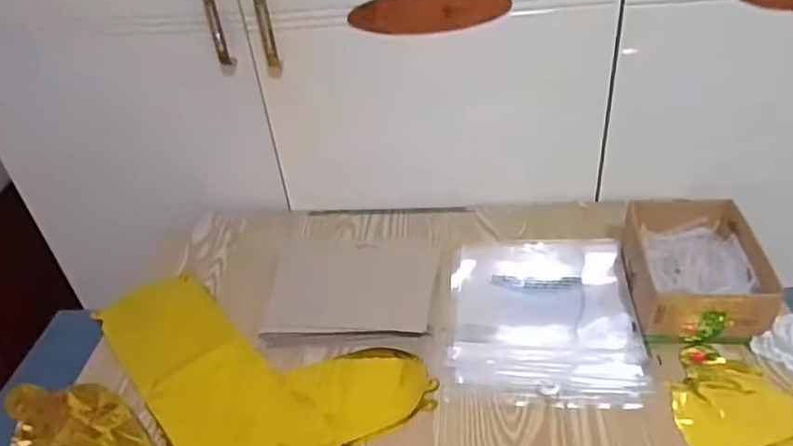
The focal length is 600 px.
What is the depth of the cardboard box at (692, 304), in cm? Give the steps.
Edge pixels: (628, 282), (781, 283)
Actual span: about 17.3 cm
Span in the image = sqrt((781 - 628)^2 + (283 - 282)^2) = 153 px
Depth = focal length * actual span / span in the image = 600 * 17.3 / 153 = 67.8 cm
